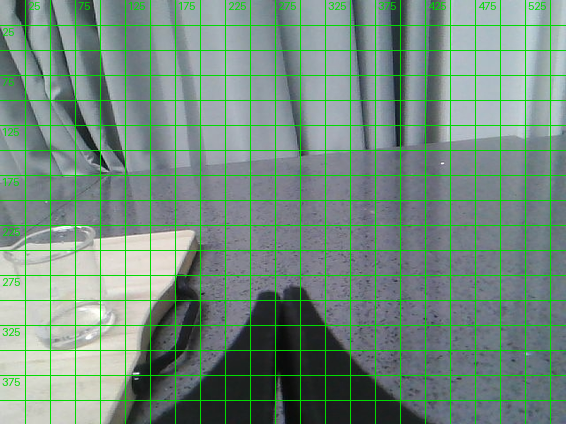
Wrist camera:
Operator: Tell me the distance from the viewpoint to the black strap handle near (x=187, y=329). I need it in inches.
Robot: 10.8 inches
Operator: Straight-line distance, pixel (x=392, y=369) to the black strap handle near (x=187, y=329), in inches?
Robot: 5.0 inches
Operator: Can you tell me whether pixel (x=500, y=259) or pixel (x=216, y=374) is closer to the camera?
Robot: Pixel (x=216, y=374)
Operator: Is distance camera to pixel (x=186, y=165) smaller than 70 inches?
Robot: Yes
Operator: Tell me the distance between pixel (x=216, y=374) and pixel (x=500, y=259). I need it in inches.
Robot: 12.6 inches
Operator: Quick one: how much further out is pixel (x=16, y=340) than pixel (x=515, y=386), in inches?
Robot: 1.9 inches
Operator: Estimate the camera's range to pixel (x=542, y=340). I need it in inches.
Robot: 9.8 inches
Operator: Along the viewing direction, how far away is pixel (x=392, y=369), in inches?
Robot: 9.4 inches
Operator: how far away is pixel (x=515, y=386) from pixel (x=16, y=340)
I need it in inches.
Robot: 11.2 inches
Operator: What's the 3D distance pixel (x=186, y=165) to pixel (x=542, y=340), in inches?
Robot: 23.8 inches
